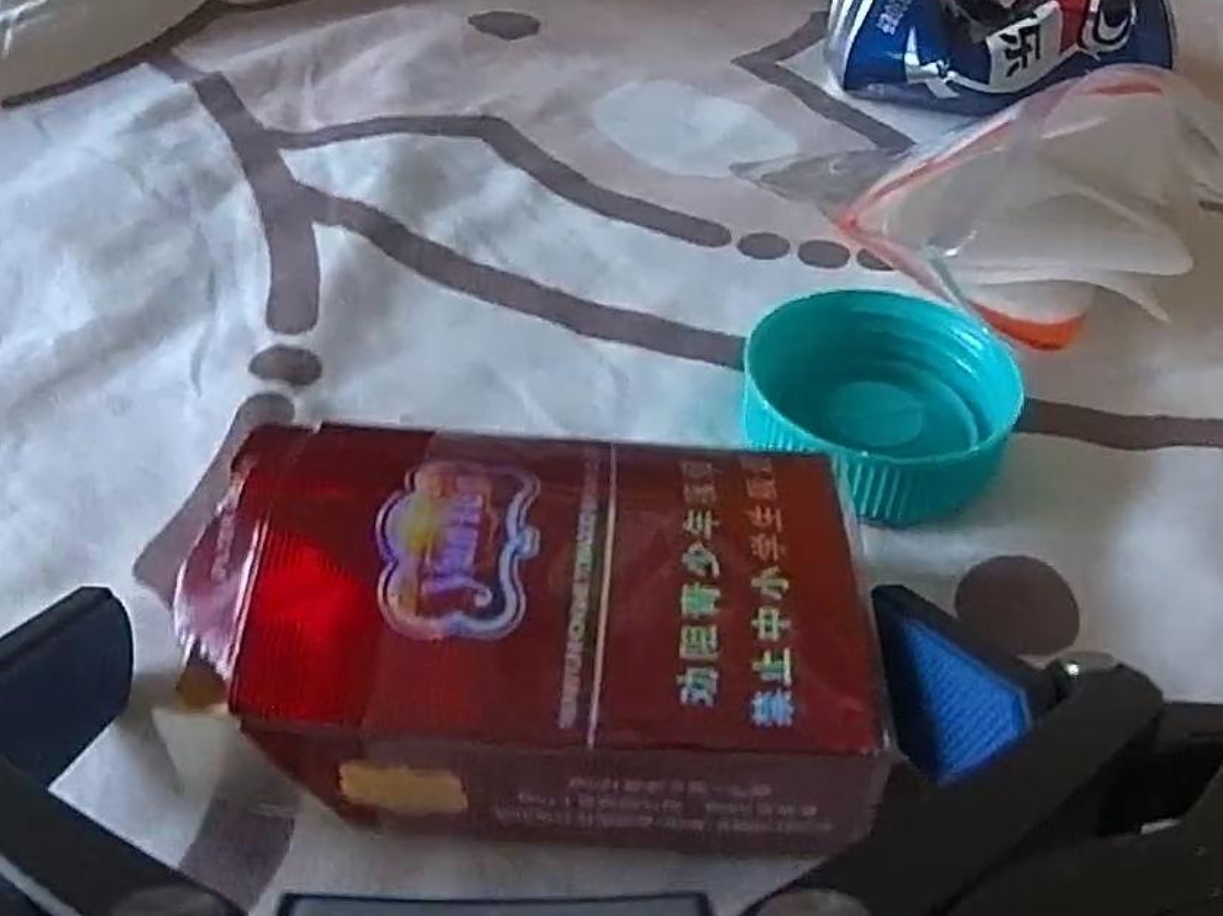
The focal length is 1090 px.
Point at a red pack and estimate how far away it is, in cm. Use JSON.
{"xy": [547, 640], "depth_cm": 12.6}
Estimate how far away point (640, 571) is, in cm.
13.2
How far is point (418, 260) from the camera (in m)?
0.247
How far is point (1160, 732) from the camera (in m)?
0.081
